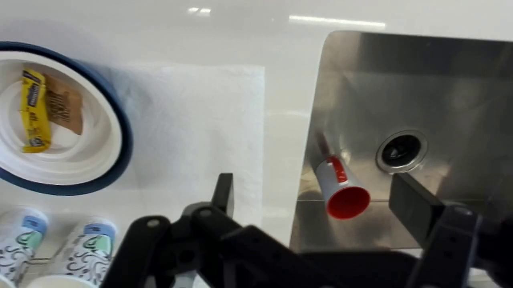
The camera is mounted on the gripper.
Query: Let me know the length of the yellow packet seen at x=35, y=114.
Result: about 3.8 inches
